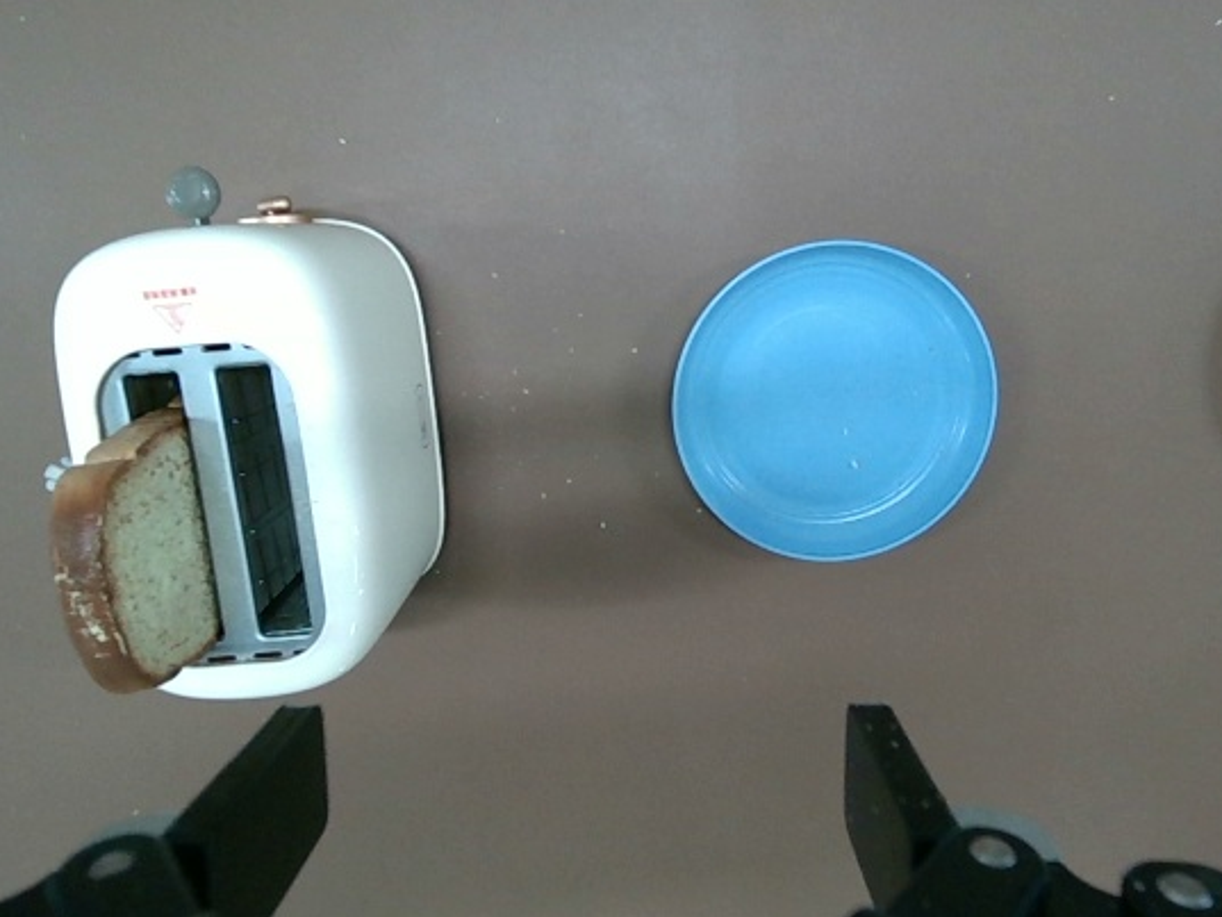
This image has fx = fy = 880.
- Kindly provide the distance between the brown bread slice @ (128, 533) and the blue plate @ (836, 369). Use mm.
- It's about 388 millimeters.
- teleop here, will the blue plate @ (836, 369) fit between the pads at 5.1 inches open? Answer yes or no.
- no
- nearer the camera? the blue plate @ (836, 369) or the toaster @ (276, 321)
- That's the toaster.
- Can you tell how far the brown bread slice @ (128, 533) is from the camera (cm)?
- Roughly 35 centimeters.
